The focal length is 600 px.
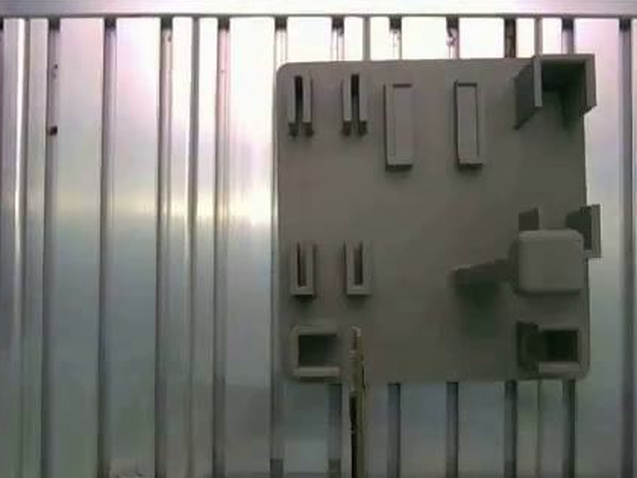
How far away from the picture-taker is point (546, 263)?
0.264 m

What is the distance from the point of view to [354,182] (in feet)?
1.346

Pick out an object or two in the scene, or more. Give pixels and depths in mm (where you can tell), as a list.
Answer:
- plate (433,213): 406 mm
- ram (358,411)

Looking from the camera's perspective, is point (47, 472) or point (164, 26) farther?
point (164, 26)

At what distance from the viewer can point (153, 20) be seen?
0.435 m

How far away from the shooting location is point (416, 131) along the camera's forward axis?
1.354 feet

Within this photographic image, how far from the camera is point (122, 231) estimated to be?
1.371 ft

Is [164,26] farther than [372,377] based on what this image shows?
Yes

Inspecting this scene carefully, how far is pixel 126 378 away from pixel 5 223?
0.137 metres

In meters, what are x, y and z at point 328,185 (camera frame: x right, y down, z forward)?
(0.007, -0.035, 0.411)

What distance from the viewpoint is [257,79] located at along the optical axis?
42.8cm

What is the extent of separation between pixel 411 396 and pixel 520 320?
8.8cm

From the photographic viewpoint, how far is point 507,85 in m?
0.416

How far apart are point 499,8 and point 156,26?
9.39 inches

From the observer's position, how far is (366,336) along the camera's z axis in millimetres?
399

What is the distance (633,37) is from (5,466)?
525mm

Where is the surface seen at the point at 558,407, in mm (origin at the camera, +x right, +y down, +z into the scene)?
(163, 114, 396)
